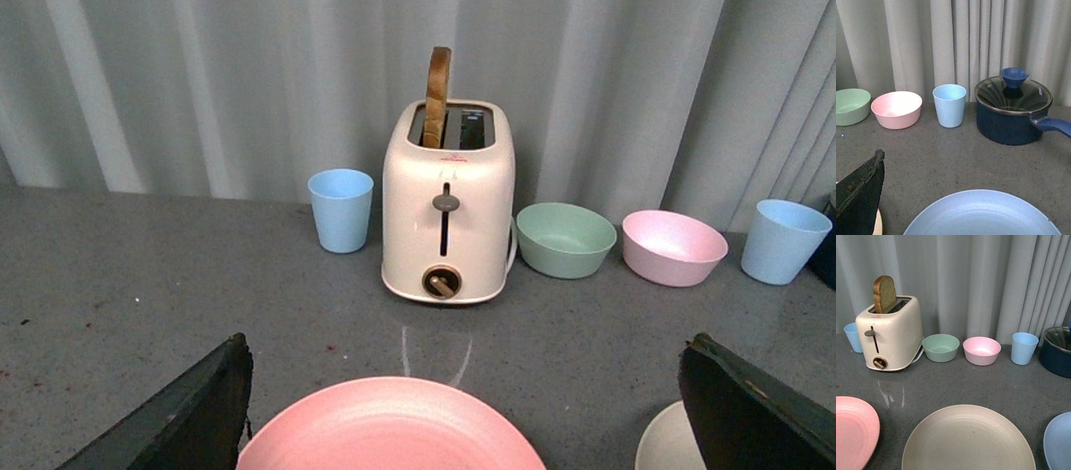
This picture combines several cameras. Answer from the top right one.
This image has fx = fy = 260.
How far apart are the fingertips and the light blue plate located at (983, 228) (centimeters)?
30.9 centimeters.
